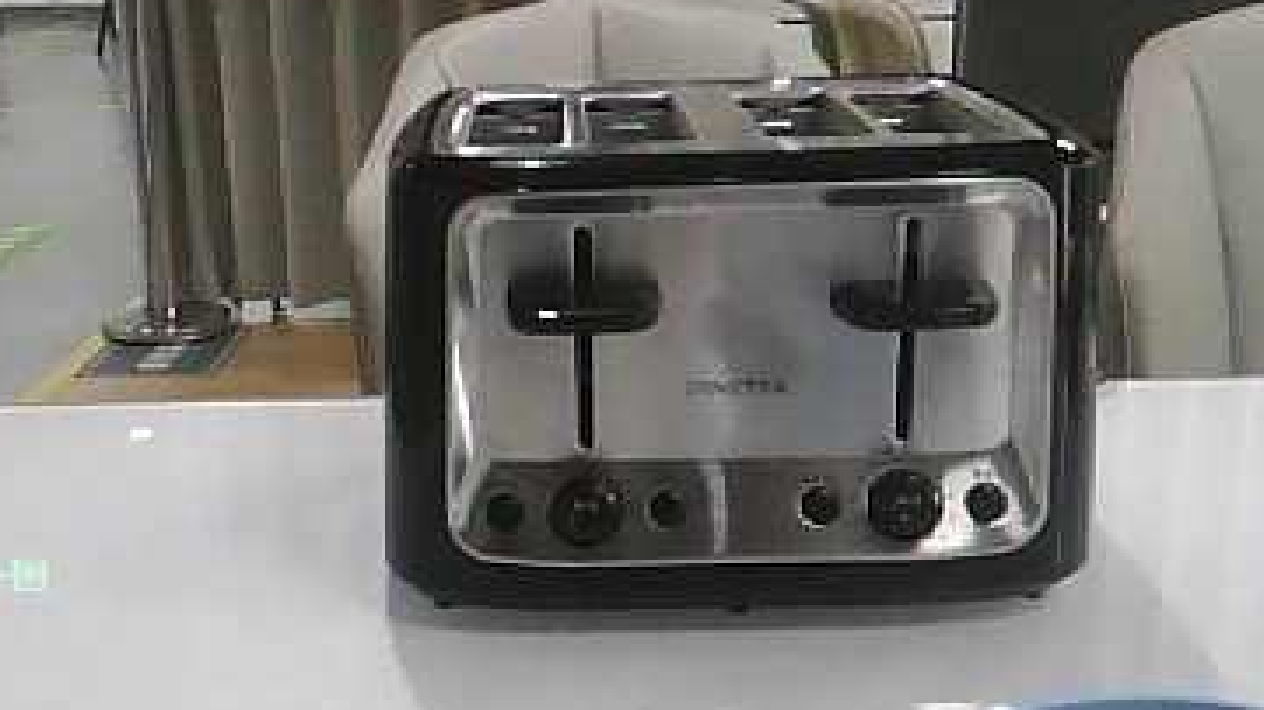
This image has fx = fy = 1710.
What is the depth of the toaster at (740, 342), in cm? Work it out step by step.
True size ≈ 25.1 cm
Endpoints: (386, 342), (1087, 342)
Size in the image = 1087 − 386 = 701 px
Distance from the camera = focal length × true size / size in the image = 1710 × 25.1 / 701 = 61.2 cm
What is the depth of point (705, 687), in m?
0.598
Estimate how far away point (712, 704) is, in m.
0.583
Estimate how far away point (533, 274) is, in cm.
60.5
